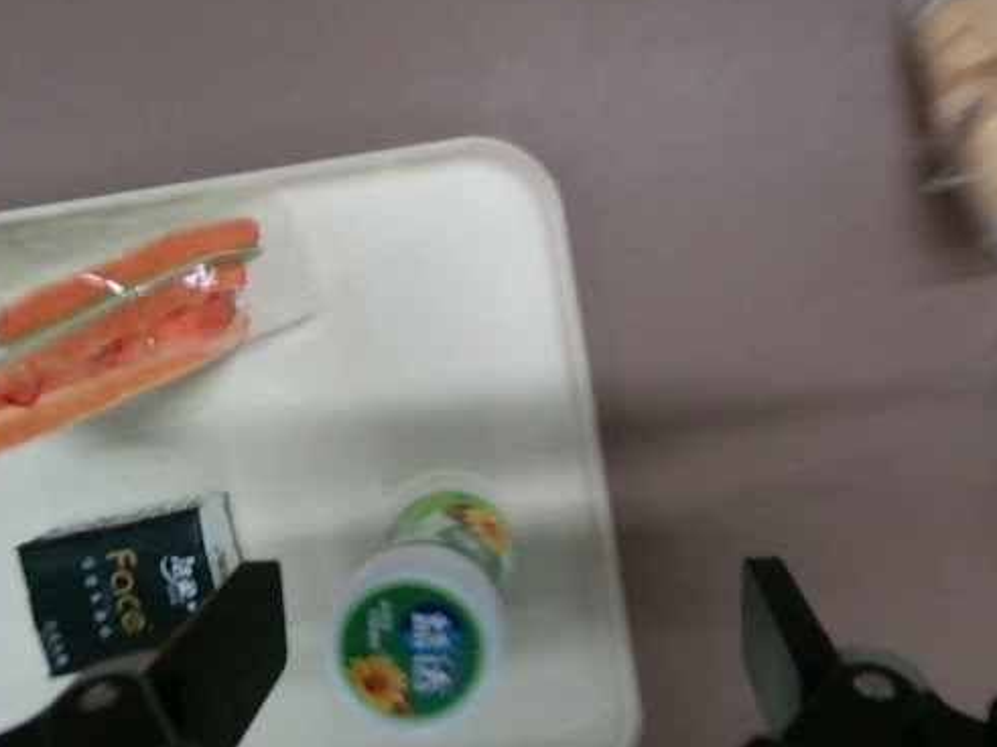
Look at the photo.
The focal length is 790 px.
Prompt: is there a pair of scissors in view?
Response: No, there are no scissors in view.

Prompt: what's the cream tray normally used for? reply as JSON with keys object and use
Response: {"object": "cream tray", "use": "holding or carrying items"}

Prompt: The distance from the gripper fingertips to the cream tray at pixel <441, 277> is what? [mm] Leave out the unit.
Response: 179

Prompt: What's the z-distance of the green gum at pixel <421, 632> from the camera? [mm] Leave out the unit.
Response: 240

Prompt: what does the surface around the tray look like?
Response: It's a plain, dull brownish-mauve surface.

Prompt: How far is the spot at pixel <104, 319> beyond where the jaws currently end, along the gripper axis? [mm] Leave out the unit.
Response: 101

Prompt: Still short of the small black box at pixel <124, 577> after the jaws advance 54mm straight ahead? Answer yes or no.
Response: Yes

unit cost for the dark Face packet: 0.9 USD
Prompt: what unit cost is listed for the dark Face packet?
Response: The listed unit cost is 0.9 USD.

